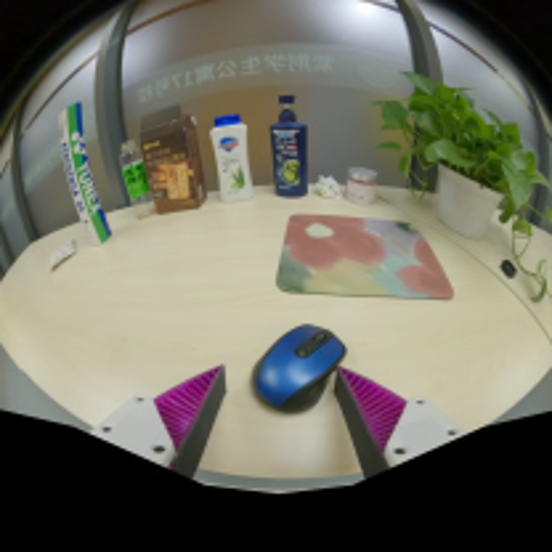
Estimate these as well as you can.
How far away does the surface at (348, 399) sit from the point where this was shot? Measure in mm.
114mm
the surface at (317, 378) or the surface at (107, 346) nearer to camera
the surface at (317, 378)
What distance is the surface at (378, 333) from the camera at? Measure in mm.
229mm
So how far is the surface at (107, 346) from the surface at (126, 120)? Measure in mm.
720mm
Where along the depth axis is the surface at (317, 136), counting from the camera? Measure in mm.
576mm
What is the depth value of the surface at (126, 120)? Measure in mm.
499mm
